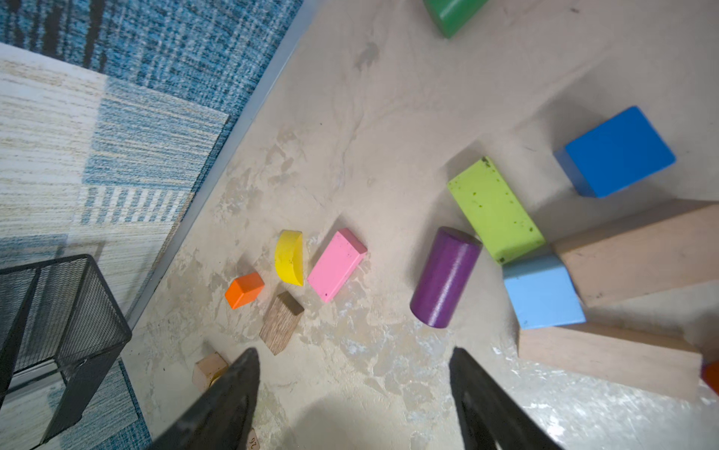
Which appears later when sweeping across the photo from left to right, the blue cube seen at <622, 152> or the pink block seen at <345, 250>? the blue cube
If you nudge a selection box from the pink block seen at <345, 250> to the blue cube seen at <622, 152> on this image using arrow keys, do you press left or right? right
If the image is split into two equal columns numbered 0 and 1 from the right, which holds the light blue block seen at <537, 282>, column 0 or column 1? column 0
Would the light blue block seen at <537, 282> need a longer hook than the pink block seen at <345, 250> to pull it in to the camera? no
In a Cartesian frame with y pointing up over the image, would subtracting the y of the blue cube seen at <622, 152> from the y of the pink block seen at <345, 250> give a positive or negative number? negative
Which side of the photo is the light blue block seen at <537, 282> not on, right or left? left
